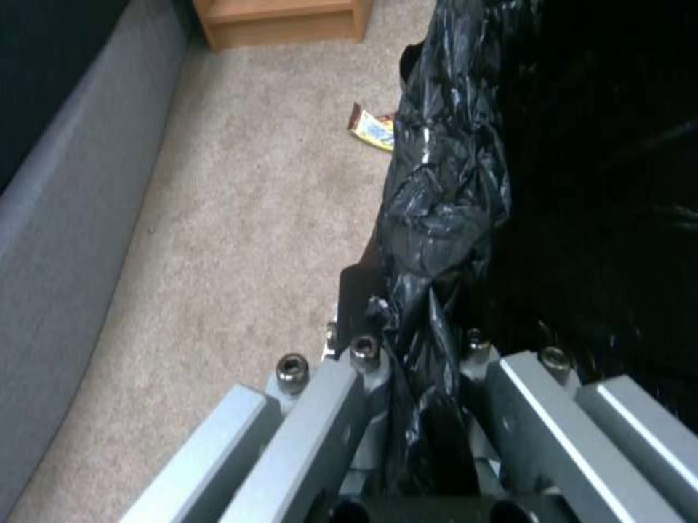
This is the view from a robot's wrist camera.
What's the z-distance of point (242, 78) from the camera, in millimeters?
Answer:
789
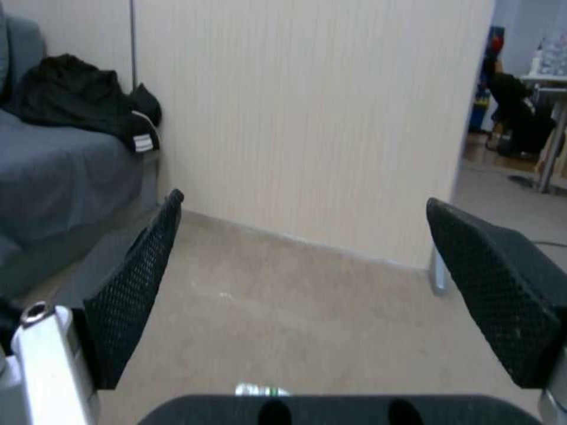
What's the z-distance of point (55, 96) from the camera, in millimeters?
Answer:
1035
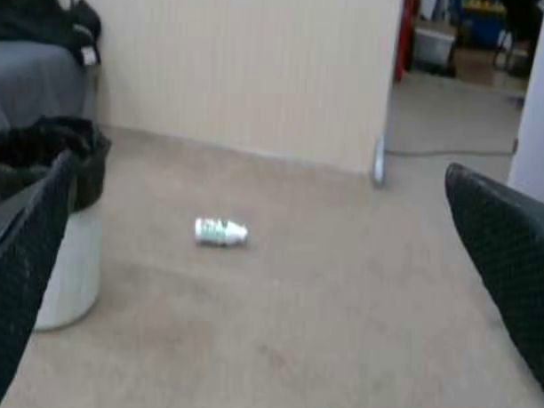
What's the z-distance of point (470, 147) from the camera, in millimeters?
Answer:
2297
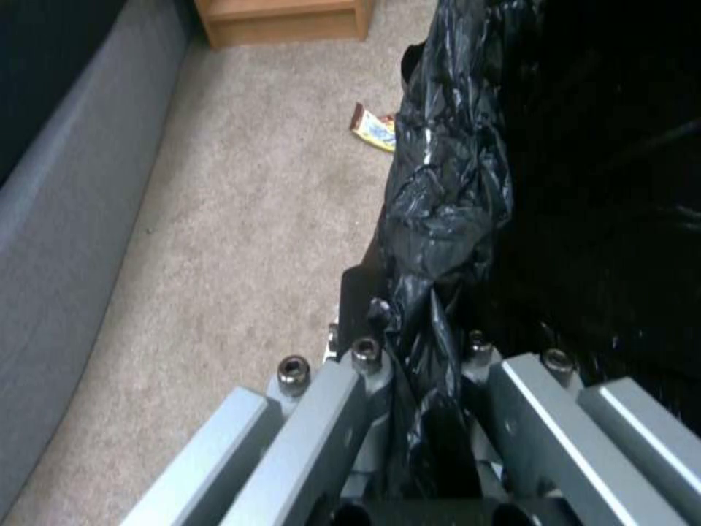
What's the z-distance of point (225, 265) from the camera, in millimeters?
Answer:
559
